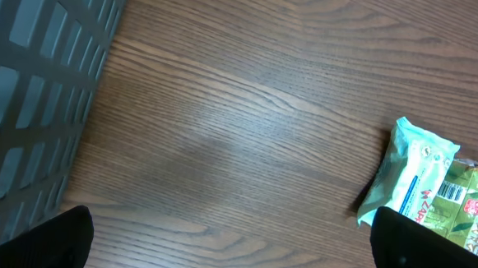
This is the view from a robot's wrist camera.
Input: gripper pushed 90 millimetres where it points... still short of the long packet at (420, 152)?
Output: yes
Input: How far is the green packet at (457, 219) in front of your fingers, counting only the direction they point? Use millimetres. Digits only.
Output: 146
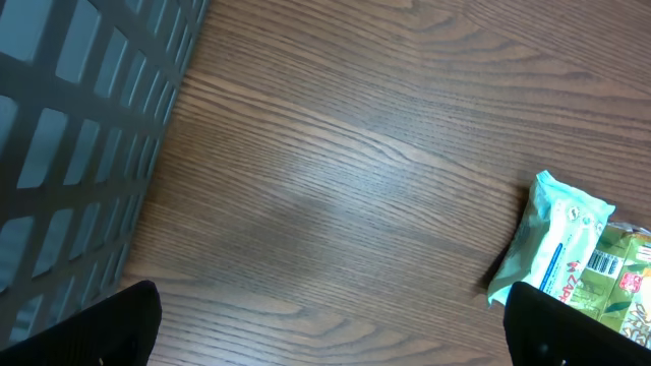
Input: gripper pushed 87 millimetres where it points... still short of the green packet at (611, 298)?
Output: yes
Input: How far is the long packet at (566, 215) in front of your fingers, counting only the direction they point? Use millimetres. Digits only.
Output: 164
